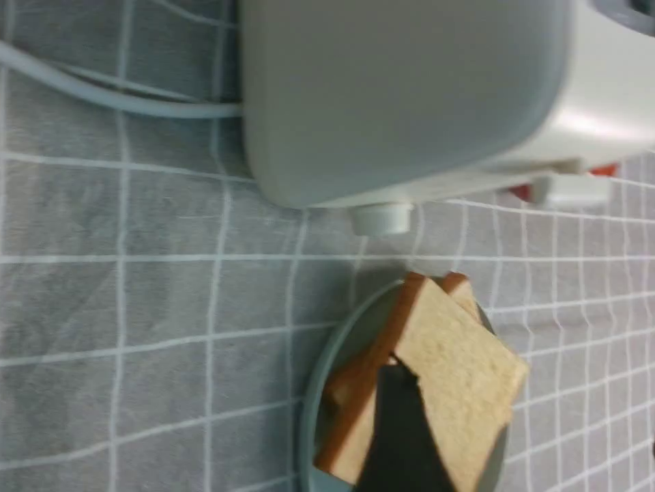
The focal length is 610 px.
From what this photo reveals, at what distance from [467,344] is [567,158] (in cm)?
16.7

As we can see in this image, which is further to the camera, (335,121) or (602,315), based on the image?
(602,315)

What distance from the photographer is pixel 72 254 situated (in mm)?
249

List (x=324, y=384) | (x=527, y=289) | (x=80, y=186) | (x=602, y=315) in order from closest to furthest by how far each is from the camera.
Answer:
(x=80, y=186) → (x=324, y=384) → (x=527, y=289) → (x=602, y=315)

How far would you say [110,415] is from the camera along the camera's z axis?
0.265 metres

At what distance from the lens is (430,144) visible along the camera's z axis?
0.225 meters

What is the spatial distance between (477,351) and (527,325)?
0.144m

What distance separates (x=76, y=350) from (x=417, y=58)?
0.585 ft

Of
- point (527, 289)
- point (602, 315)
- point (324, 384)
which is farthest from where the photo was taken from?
point (602, 315)

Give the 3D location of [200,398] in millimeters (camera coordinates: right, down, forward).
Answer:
(-62, 75, 298)

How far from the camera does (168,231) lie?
0.921 feet

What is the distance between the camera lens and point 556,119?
0.638ft

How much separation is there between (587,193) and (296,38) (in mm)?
137

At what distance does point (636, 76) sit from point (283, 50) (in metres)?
0.142

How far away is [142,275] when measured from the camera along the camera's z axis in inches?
10.73

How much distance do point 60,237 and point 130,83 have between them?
0.071 m

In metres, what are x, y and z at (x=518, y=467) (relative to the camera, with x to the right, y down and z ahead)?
(0.146, 0.170, 0.478)

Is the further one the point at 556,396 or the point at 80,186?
the point at 556,396

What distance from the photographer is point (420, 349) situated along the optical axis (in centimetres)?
34.3

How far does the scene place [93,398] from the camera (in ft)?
0.848

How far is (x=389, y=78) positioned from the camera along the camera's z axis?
0.238 m

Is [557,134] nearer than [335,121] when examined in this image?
Yes

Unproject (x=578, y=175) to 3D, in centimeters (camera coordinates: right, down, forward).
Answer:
(9.5, -2.6, 23.7)
